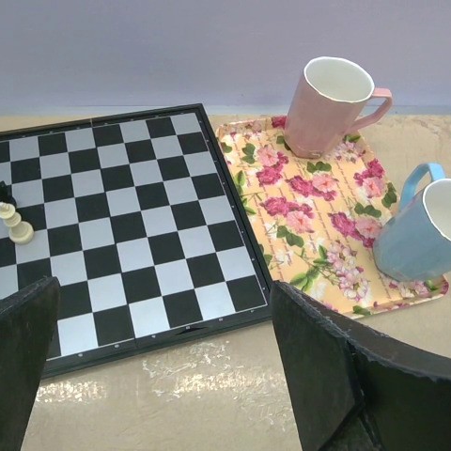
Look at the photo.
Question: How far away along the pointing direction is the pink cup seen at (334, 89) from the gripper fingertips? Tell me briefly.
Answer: Estimated 14.0 in.

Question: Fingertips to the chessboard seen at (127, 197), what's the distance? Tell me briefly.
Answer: 12.0 in, roughly.

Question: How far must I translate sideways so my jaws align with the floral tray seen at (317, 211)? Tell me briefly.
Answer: 7.1 in to the right, more or less.

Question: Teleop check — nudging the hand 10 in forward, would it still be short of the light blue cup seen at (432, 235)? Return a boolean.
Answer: False

